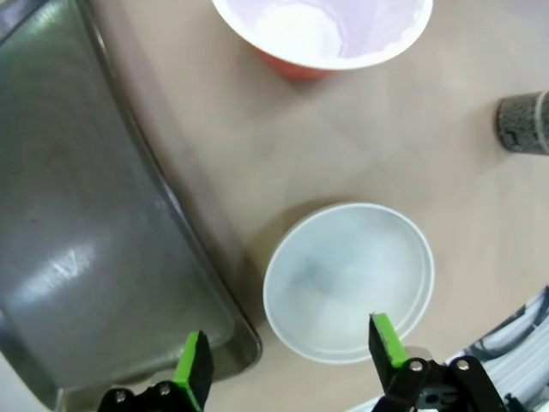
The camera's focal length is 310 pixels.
Guess how far the point at (124, 57) is from the lens.
approximately 7.5 inches
Give me the depth of the point at (480, 335).
approximately 11.7 inches
How far from the camera would you say the point at (157, 262) is?
approximately 8.9 inches
please estimate depth for the point at (349, 281)
approximately 9.9 inches
Is the point at (153, 265) more than 19 inches from where the picture was taken?
no
please estimate depth for the point at (426, 108)
approximately 9.0 inches
